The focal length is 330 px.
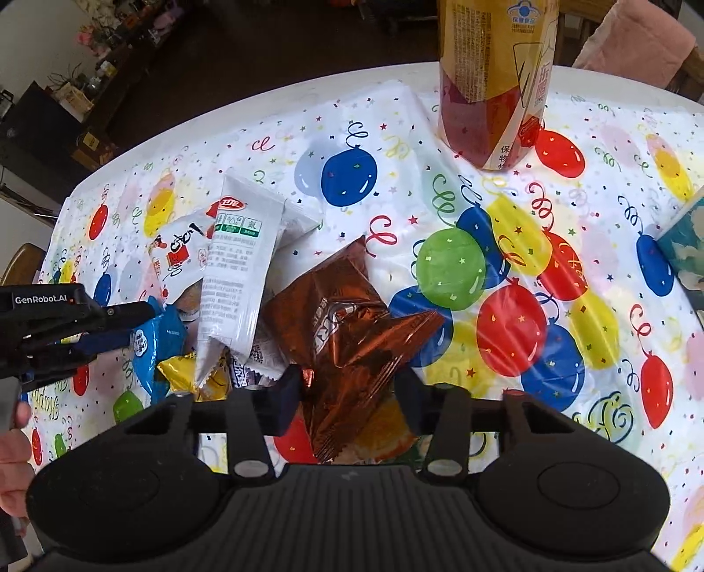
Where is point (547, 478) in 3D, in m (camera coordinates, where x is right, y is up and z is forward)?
(0.038, -0.035, 0.047)

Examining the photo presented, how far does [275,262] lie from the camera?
23.0 centimetres

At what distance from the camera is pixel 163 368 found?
172 mm

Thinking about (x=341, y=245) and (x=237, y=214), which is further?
(x=341, y=245)

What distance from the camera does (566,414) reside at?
152mm

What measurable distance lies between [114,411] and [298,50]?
6.363ft

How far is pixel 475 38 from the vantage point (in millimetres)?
117

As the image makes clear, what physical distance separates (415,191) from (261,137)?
0.16m

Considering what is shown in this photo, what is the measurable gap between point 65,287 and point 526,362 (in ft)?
0.88

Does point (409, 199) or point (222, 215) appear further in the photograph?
point (409, 199)

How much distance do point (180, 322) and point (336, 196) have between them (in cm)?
14.4

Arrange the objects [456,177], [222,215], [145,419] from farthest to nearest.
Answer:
[456,177] → [222,215] → [145,419]

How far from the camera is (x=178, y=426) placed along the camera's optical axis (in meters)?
0.07

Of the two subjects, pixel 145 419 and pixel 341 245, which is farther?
pixel 341 245

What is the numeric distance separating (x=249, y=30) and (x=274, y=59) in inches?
28.65

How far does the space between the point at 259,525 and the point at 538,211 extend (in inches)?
8.95

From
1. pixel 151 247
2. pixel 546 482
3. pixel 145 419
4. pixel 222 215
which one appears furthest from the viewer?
pixel 151 247

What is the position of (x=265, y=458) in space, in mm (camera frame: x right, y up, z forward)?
(-17, -34, 60)

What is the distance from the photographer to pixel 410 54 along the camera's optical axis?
1.25m

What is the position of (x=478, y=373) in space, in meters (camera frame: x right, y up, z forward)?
(0.075, -0.046, 0.175)

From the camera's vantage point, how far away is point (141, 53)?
1.87 metres

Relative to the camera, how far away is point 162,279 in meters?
0.21

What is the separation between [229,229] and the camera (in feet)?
0.59
